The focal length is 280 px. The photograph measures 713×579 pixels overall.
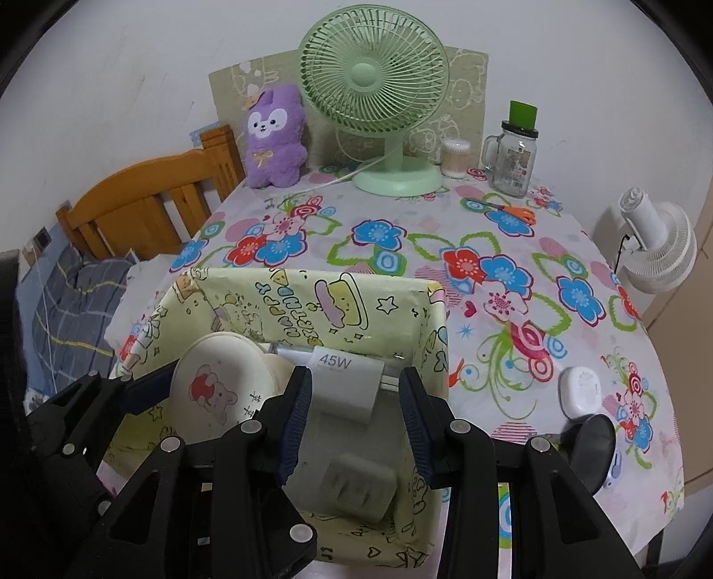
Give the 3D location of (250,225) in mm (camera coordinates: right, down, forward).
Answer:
(-168, -130, 412)

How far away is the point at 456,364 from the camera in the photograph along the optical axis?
0.748 ft

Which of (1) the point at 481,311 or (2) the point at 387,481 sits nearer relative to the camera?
(2) the point at 387,481

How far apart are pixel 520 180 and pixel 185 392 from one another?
1.833 feet

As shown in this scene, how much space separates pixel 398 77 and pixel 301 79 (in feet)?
0.486

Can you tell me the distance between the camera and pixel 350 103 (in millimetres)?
302

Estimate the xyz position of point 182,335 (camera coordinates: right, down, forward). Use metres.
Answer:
(-0.135, 0.024, 0.184)

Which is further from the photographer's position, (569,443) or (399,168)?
(399,168)

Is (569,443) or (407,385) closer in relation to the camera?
(407,385)

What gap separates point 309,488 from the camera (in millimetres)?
164

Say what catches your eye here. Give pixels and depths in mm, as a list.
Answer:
- white rounded case (579, 390): 172 mm
- floral plastic tablecloth (446, 232): 359 mm

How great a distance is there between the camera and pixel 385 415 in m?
0.199

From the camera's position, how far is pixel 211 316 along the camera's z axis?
0.699 ft

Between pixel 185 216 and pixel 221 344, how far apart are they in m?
0.707

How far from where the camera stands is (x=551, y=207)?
411 millimetres

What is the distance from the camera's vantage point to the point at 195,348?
0.440 feet

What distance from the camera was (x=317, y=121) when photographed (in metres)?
0.490

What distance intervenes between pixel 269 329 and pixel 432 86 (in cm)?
35.2
